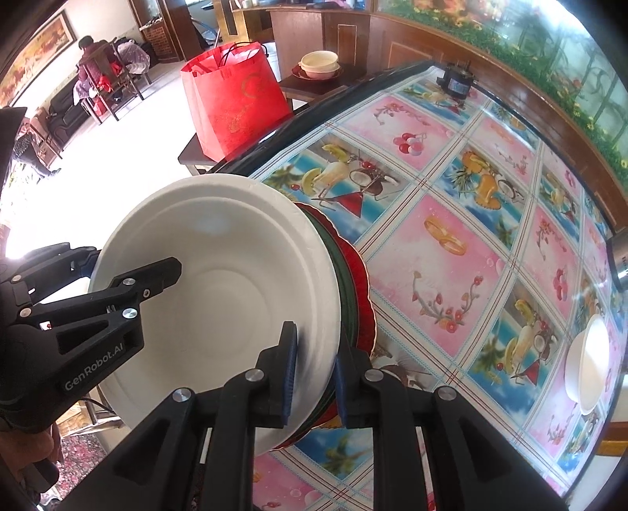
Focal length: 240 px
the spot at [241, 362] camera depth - 146 mm.
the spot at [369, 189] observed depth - 242 mm.
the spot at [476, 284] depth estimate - 202 mm.
